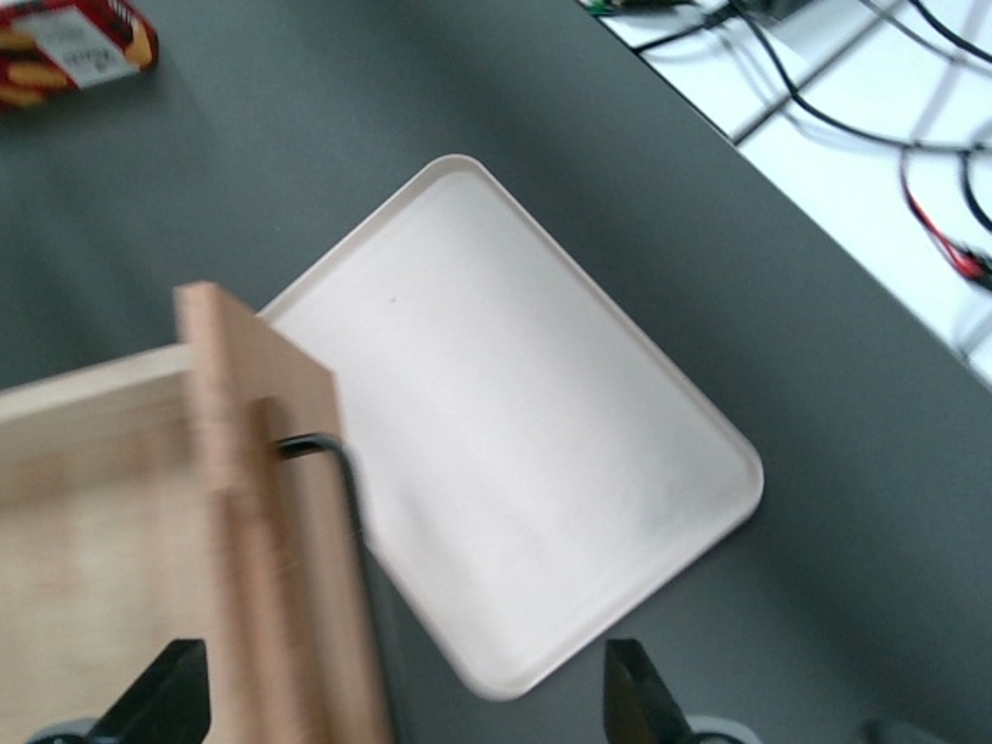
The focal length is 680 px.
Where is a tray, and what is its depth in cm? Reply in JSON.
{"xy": [540, 456], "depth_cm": 53.3}
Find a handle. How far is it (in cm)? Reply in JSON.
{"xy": [353, 510], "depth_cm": 28.7}
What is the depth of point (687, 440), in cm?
51.0
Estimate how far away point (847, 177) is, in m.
0.594
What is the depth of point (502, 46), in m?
0.599
